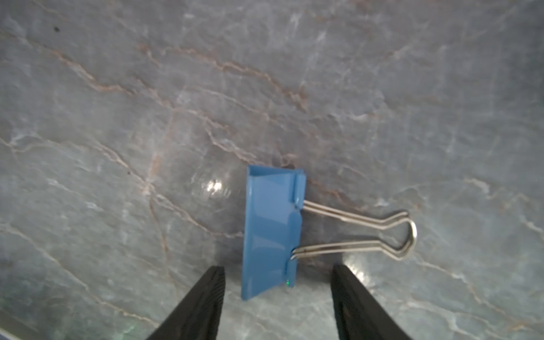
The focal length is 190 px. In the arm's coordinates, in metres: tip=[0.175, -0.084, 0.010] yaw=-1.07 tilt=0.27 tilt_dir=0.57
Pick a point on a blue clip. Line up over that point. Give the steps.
Blue clip: at (271, 229)
Where the gripper would land: (274, 275)
Gap right in the picture ≈ -0.001 m
Gap up in the picture ≈ 0.027 m
Picture right, in the arm's axes = (cos(yaw), sin(yaw)) = (cos(-1.07), sin(-1.07)) = (0.480, -0.877)
Picture up, in the arm's axes = (-sin(yaw), cos(yaw)) = (0.877, 0.480)
Move = gap right · picture right + gap up · picture up = -0.001 · (0.480, -0.877) + 0.027 · (0.877, 0.480) = (0.023, 0.014) m
Goal = tip + move = (0.175, -0.084) + (0.023, 0.014) = (0.198, -0.070) m
Distance to move = √(0.023² + 0.014²) = 0.027 m
Already lined up (within 0.02 m)? 0.027 ≥ 0.02, so no
